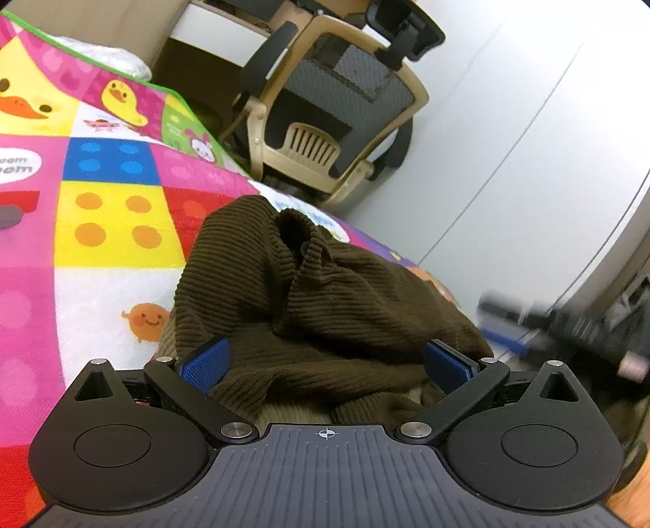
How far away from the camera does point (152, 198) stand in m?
0.215

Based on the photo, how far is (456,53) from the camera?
858 millimetres

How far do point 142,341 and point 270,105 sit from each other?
32.61 inches

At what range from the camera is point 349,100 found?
82.2 cm

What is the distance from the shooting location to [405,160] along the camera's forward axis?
0.980 meters

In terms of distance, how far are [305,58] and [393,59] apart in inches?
9.58

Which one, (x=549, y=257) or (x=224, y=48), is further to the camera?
(x=224, y=48)

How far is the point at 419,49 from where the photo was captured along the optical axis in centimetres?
70.7

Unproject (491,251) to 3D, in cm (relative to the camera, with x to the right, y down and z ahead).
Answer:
(41.3, -3.6, 67.9)

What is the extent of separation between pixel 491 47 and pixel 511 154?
479 millimetres

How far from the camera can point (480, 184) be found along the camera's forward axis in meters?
0.734

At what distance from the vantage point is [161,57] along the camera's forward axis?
2.744ft

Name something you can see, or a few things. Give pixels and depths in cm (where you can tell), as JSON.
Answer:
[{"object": "bright cartoon play mat", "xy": [105, 211], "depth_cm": 17.2}, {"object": "dark brown ribbed knit", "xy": [325, 292]}, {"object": "beige mesh office chair", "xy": [337, 109]}]

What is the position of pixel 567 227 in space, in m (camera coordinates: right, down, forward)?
(0.546, -0.087, 0.522)

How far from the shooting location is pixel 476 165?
29.63 inches

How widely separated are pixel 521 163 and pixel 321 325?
2.488 feet

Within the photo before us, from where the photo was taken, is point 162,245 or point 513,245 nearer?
point 162,245

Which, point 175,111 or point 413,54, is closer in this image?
point 175,111
